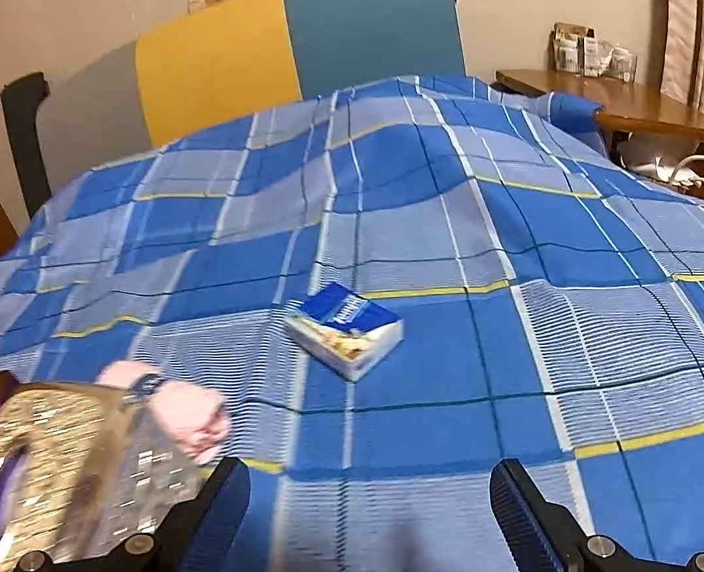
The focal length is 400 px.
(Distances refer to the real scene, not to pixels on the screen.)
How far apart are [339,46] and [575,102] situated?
0.513m

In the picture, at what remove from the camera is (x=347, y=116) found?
0.618m

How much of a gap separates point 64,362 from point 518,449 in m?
0.430

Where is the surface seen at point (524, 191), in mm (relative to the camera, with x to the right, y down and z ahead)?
(186, -110, 410)

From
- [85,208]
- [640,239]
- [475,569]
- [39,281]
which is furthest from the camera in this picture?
[85,208]

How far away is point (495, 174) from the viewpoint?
0.430 meters

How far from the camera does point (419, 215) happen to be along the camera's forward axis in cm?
43.0

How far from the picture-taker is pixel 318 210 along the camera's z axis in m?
0.487

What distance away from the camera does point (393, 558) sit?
171 millimetres

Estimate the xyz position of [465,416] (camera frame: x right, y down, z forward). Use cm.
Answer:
(7.1, 8.1, 23.6)

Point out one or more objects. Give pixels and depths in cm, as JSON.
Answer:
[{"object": "blue plaid bedspread", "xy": [600, 317], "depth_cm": 27.7}, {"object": "gold sequin bag", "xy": [44, 485], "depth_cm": 11.8}, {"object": "wooden desk", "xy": [632, 98], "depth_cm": 78.8}]

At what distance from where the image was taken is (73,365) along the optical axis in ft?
1.107

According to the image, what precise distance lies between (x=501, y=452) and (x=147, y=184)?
0.667m

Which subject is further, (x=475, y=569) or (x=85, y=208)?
(x=85, y=208)

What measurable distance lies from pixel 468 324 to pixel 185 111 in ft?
2.773

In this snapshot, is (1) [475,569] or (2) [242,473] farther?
(1) [475,569]

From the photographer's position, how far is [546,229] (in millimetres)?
366

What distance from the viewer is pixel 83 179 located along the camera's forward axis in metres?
0.671
